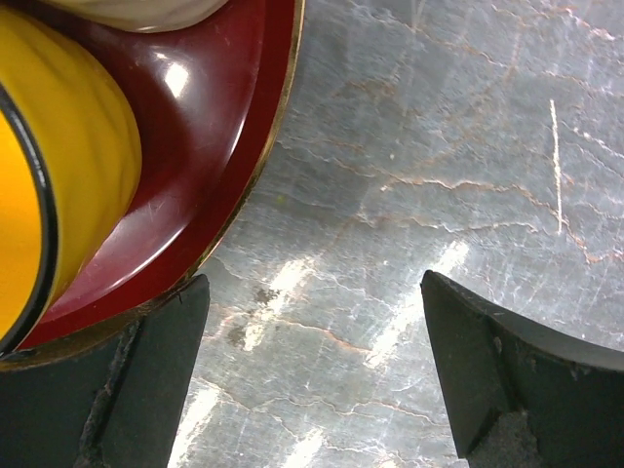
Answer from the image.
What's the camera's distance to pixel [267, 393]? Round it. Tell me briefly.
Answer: Relative to the camera, pixel [267, 393] sits at a depth of 20 centimeters.
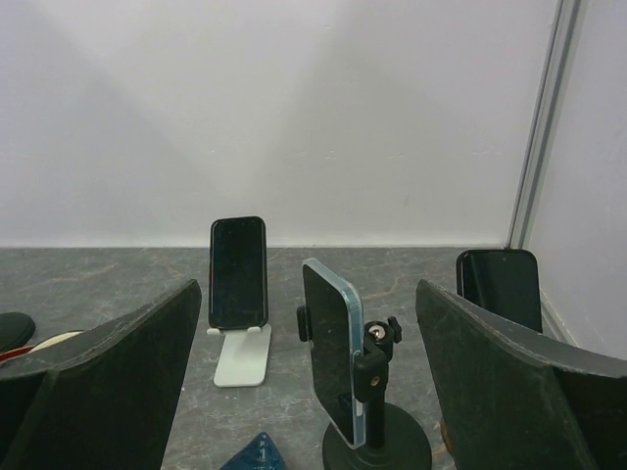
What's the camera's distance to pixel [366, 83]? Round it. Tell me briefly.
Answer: Relative to the camera, pixel [366, 83] sits at a depth of 65 centimeters.
